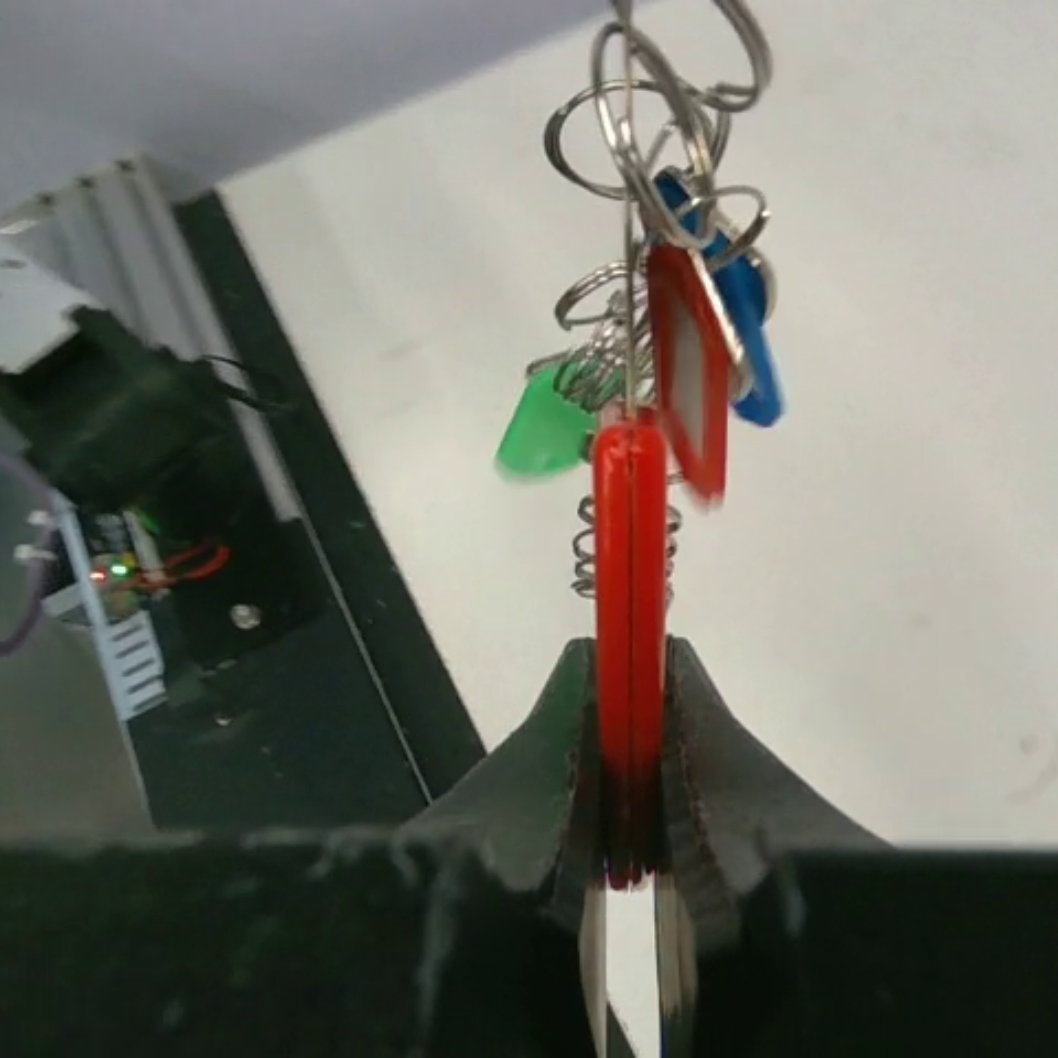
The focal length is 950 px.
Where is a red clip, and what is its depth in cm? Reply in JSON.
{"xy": [629, 441], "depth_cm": 9.4}
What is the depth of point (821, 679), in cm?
48.6
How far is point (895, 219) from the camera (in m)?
0.612
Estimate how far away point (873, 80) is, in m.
0.668
